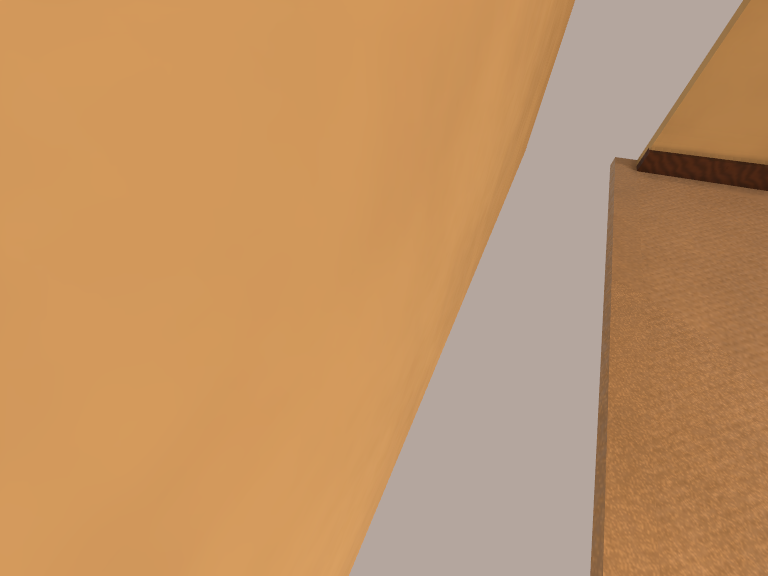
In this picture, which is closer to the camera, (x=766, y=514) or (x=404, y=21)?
(x=404, y=21)

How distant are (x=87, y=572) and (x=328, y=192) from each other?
0.123 meters

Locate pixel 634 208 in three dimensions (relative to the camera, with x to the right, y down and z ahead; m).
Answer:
(1.169, -0.371, 1.279)

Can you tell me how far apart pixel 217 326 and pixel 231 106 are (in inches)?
2.19

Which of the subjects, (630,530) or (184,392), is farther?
(630,530)

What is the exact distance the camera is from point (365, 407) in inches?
10.02

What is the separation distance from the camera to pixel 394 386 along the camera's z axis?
0.350 metres

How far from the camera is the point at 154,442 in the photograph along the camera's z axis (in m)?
0.072

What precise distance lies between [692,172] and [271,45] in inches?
82.68

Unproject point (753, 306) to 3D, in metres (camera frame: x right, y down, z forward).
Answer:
(1.249, 0.063, 0.927)

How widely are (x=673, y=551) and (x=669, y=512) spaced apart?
2.82 inches

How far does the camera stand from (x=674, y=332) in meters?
0.889

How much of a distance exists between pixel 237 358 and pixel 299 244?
43mm

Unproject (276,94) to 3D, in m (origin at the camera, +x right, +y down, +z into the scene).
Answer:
(-0.028, -0.050, 0.071)

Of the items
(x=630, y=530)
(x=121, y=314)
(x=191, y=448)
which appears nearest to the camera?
(x=121, y=314)

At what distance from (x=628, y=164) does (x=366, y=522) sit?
203.9 cm

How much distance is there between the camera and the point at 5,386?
4.5 centimetres

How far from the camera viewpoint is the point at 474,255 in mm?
807

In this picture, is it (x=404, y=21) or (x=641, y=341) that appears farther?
(x=641, y=341)

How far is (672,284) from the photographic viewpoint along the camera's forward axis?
100.4cm

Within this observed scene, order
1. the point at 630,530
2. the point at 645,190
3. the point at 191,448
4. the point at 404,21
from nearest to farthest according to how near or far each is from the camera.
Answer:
the point at 191,448 < the point at 404,21 < the point at 630,530 < the point at 645,190

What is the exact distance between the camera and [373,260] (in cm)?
16.1

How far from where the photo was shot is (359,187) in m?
0.121
